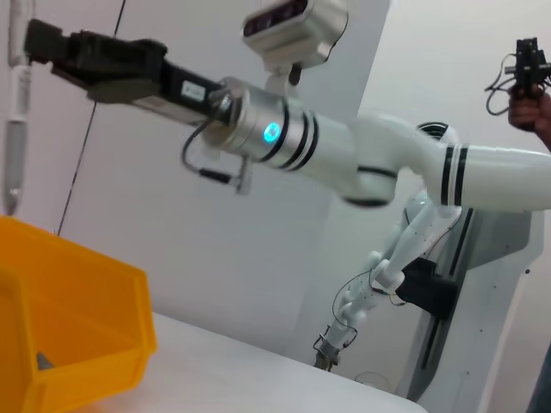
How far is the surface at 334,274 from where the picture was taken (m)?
approximately 2.403 meters
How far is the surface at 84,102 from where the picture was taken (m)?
approximately 0.808 meters
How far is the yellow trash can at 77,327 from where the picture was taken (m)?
approximately 0.499 meters
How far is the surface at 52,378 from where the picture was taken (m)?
approximately 0.366 meters
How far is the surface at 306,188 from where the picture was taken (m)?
approximately 0.813 meters
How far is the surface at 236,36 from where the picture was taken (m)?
approximately 0.812 meters
